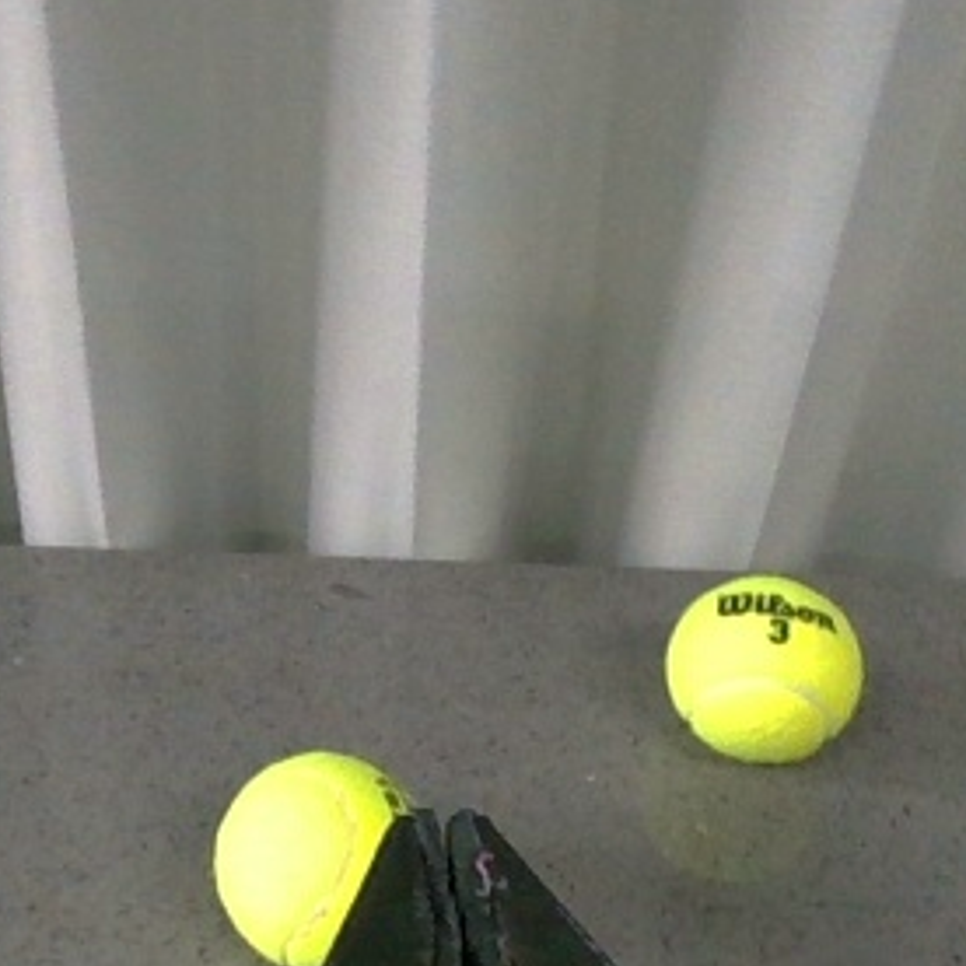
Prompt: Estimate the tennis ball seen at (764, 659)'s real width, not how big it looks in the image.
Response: 6.9 cm

